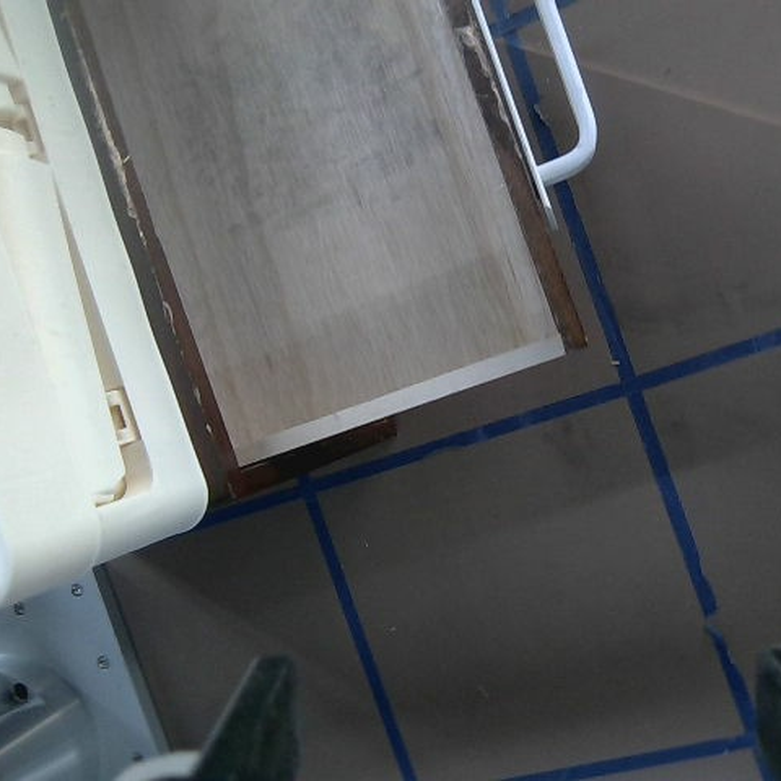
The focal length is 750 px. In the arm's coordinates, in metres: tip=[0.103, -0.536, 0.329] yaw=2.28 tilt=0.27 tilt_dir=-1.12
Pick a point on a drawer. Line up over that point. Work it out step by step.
Drawer: pixel (334, 213)
Where the gripper would land: (619, 468)
Gap right in the picture ≈ -0.131 m
Gap up in the picture ≈ 0.142 m
Picture right, in the arm's axes = (cos(yaw), sin(yaw)) = (cos(2.28), sin(2.28)) = (-0.651, 0.759)
Picture up, in the arm's axes = (-sin(yaw), cos(yaw)) = (-0.759, -0.651)
Move = gap right × picture right + gap up × picture up = -0.131 × (-0.651, 0.759) + 0.142 × (-0.759, -0.651) = (-0.022, -0.192) m
Goal = tip + move = (0.103, -0.536) + (-0.022, -0.192) = (0.081, -0.728) m
Distance to move = √((-0.022)² + (-0.192)²) = 0.193 m
Already lined up (within 0.02 m)? 0.193 ≥ 0.02, so no
